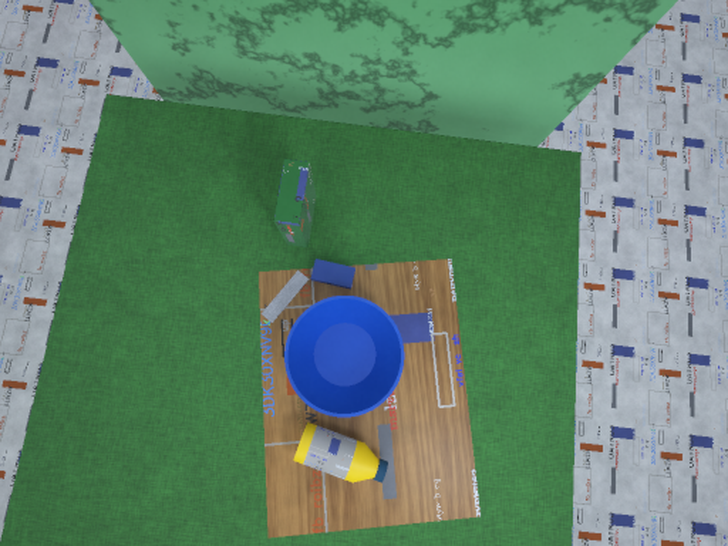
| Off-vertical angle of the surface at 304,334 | 32° |
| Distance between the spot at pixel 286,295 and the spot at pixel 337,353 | 125 millimetres |
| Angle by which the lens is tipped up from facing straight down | 10° |
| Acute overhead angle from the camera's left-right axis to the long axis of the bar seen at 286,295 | 51° |
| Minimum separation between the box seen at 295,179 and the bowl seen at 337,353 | 97 millimetres |
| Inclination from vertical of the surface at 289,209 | 90° |
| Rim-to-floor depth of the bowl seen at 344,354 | 54 millimetres |
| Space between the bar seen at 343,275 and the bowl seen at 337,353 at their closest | 34 millimetres |
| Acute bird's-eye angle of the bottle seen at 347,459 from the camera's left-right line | 20° |
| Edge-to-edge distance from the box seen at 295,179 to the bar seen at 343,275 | 27 millimetres |
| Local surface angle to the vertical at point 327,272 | 90° |
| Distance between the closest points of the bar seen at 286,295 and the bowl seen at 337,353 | 57 millimetres |
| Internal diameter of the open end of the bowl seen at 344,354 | 164 millimetres |
